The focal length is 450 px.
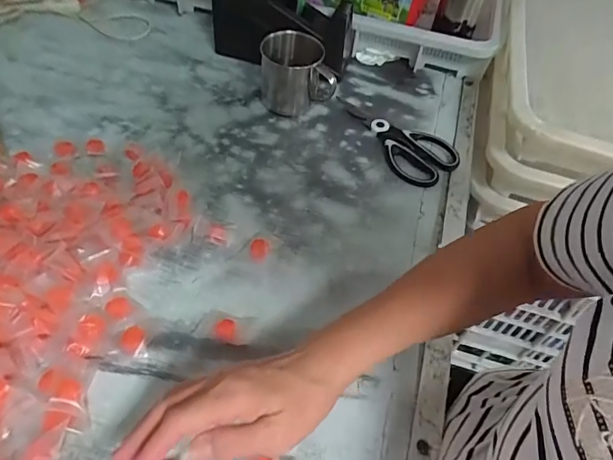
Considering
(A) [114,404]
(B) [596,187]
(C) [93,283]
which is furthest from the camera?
(C) [93,283]

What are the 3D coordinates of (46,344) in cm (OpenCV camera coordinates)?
(-21.7, 9.5, 37.3)

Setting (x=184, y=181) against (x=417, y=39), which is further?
(x=417, y=39)

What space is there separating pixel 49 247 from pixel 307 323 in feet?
0.818

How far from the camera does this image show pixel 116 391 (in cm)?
36.9

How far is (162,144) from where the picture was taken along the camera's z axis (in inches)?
22.04

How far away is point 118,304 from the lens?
0.405 m

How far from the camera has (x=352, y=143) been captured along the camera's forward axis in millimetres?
590

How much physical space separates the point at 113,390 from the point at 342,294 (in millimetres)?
222

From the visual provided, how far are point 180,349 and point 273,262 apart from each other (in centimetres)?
12.5

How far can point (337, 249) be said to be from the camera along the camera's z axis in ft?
1.574

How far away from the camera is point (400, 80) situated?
676 mm

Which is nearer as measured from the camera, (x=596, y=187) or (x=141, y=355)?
(x=596, y=187)

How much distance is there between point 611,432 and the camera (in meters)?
0.199

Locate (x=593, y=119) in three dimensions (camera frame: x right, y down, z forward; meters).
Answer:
(0.434, -0.166, 0.677)

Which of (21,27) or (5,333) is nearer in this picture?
(5,333)

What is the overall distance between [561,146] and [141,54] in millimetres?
589

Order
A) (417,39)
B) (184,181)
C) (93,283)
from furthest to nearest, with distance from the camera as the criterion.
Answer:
(417,39) > (184,181) > (93,283)

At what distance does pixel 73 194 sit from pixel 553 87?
0.649 meters

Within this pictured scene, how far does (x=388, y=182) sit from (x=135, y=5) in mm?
555

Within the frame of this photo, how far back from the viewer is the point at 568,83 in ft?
2.182

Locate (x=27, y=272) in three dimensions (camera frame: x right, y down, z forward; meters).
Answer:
(-0.247, 0.038, 0.395)

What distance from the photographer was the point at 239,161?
54.3 centimetres
